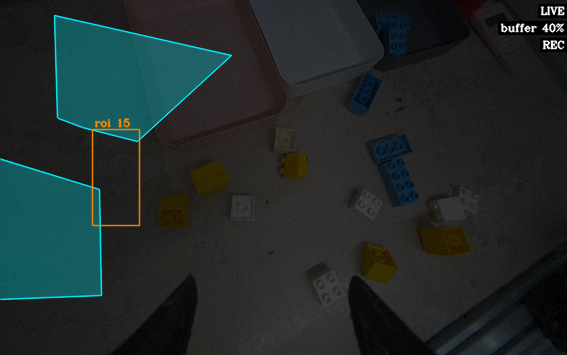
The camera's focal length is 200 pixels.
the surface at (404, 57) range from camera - 0.33 meters
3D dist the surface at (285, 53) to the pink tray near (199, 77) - 0.16 meters
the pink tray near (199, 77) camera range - 0.33 meters
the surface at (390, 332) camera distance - 0.06 meters
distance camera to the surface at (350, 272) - 0.28 meters
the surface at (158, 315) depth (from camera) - 0.07 meters
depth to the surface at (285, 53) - 0.36 meters
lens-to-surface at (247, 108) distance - 0.32 meters
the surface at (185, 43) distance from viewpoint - 0.34 meters
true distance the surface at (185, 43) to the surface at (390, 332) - 0.42 meters
